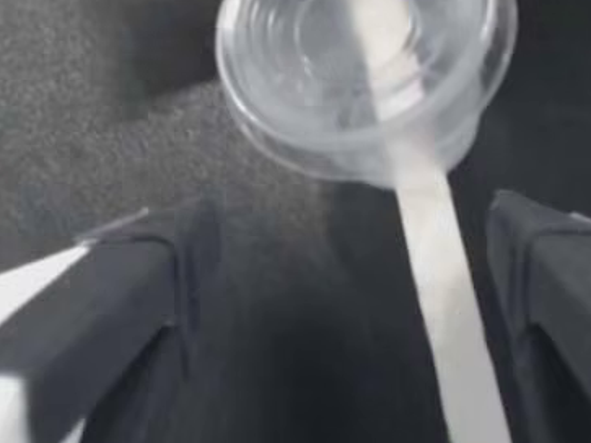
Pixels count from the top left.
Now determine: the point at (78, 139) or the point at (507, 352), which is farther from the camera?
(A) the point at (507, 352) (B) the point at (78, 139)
(B) the point at (78, 139)
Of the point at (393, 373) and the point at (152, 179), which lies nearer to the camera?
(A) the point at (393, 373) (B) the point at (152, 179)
(A) the point at (393, 373)
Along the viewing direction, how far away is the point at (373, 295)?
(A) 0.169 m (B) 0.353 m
(A) 0.169 m
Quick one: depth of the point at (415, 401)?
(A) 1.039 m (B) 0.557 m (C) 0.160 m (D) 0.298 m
(C) 0.160 m
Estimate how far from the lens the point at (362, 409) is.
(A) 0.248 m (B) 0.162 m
(B) 0.162 m
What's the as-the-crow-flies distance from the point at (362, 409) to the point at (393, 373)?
0.007 m
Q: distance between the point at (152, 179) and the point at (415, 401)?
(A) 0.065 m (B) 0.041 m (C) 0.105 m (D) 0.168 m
(A) 0.065 m
